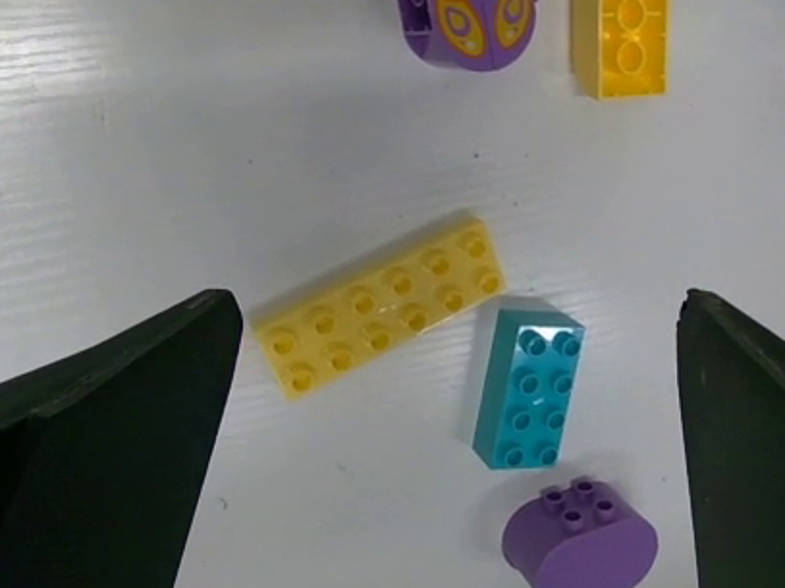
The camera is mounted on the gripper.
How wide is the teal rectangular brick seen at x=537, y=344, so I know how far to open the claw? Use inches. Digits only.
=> 1.4
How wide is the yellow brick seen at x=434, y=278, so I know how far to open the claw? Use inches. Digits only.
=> 1.2
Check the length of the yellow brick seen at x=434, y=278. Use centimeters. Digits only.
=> 9.3
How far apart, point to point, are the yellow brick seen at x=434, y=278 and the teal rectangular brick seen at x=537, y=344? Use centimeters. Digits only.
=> 5.0
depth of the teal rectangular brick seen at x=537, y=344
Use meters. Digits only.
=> 0.303
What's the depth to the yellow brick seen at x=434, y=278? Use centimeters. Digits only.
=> 29.0
